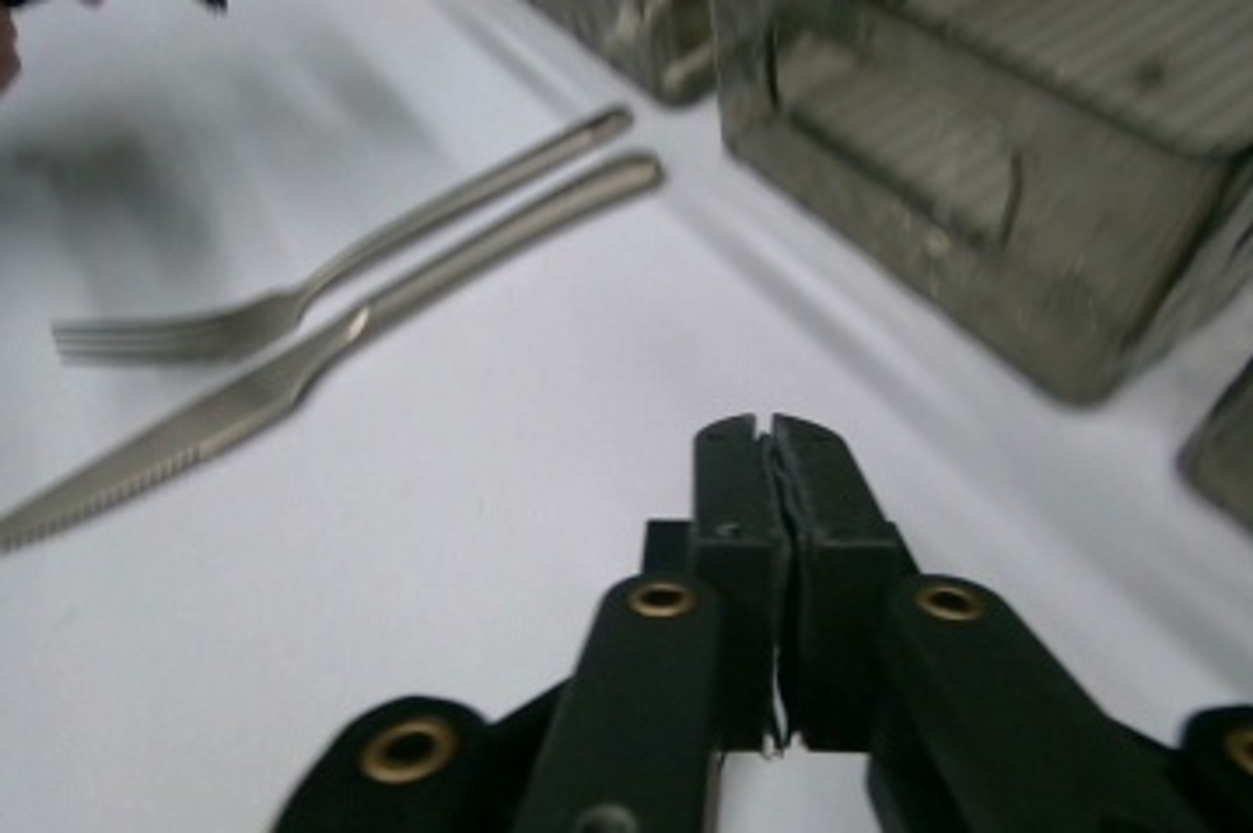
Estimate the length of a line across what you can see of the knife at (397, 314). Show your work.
Physical size ~ 22.0 cm
Endpoints: (0, 552), (655, 160)
Size in pixels = sqrt((655 - 0)**2 + (552 - 160)**2) = 763 px
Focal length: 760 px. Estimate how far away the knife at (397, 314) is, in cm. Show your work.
Distance from the camera = focal length * physical size / size in pixels = 760 * 22.0 / 763 = 21.9 cm
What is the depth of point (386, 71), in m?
0.32
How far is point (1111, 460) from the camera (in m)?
0.18
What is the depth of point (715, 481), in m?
0.08
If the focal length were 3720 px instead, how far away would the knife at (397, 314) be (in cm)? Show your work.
Distance from the camera = focal length * physical size / size in pixels = 3720 * 22.0 / 763 = 107.3 cm
